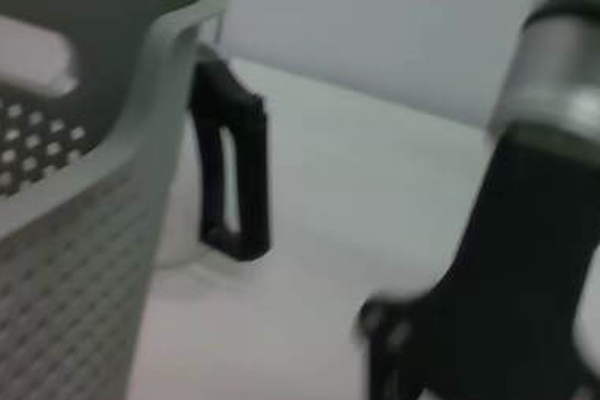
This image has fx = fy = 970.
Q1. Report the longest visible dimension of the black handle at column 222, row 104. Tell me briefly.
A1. Estimated 10.6 centimetres.

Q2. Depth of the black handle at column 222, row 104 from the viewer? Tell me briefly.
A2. 50.8 centimetres.

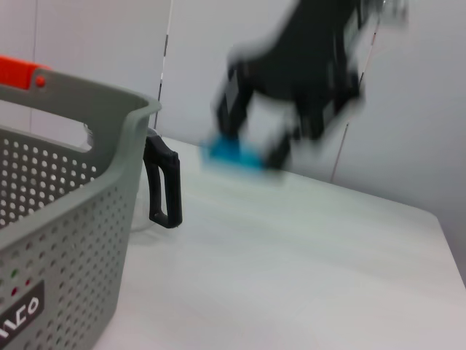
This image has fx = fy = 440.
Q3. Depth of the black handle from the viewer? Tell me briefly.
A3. 50.4 centimetres.

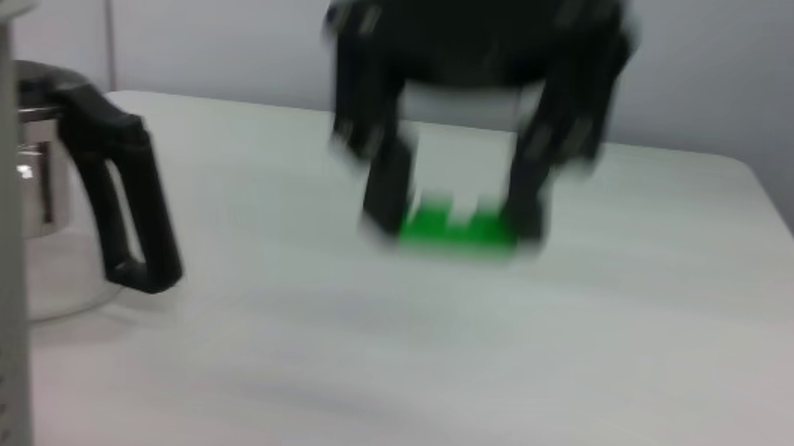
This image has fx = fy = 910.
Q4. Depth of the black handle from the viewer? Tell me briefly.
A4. 44.1 centimetres.

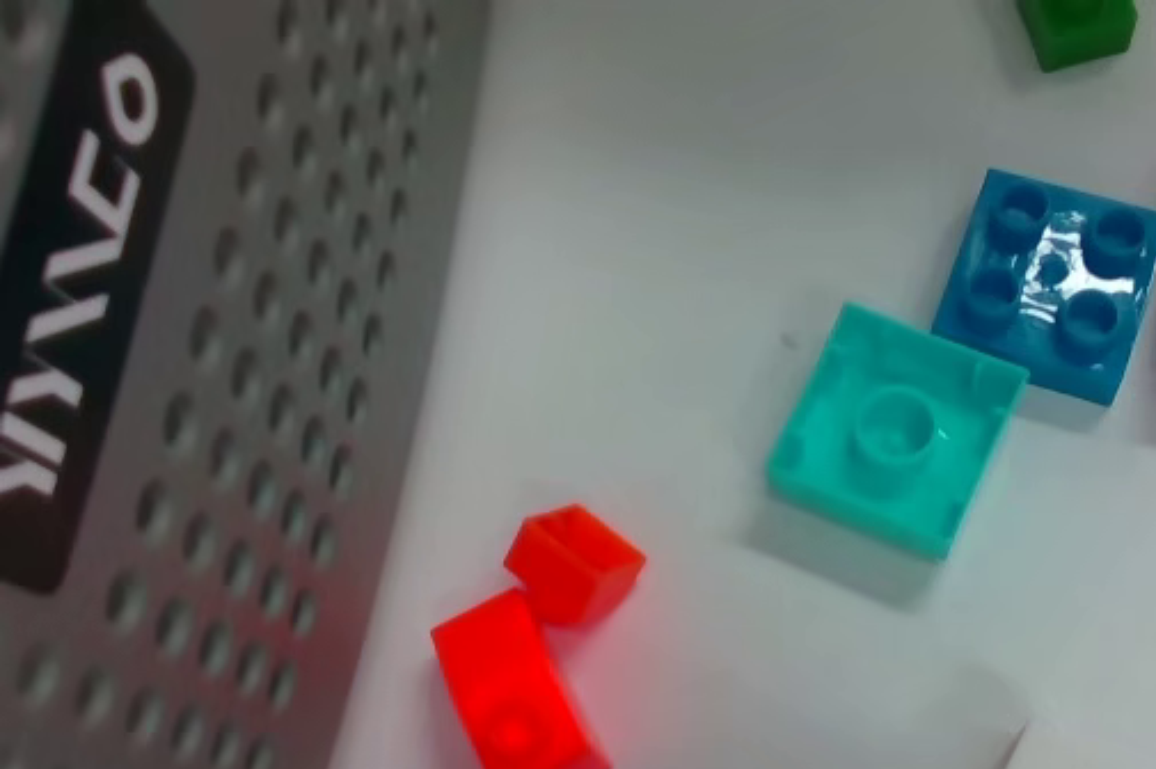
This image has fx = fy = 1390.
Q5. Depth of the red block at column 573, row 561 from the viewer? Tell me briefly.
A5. 21.4 centimetres.

